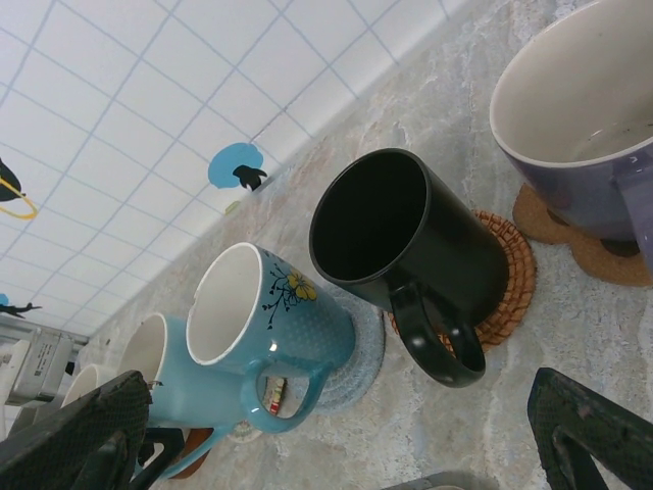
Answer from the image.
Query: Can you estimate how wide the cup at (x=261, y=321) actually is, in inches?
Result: 2.9 in
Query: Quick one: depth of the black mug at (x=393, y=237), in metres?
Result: 0.269 m
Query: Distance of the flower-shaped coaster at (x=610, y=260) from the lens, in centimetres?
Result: 20.9 cm
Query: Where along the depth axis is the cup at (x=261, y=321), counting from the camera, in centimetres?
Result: 23.1 cm
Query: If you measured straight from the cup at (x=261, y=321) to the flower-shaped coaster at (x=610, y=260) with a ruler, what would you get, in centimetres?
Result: 19.3 cm
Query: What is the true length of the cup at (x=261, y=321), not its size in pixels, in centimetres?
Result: 11.3 cm
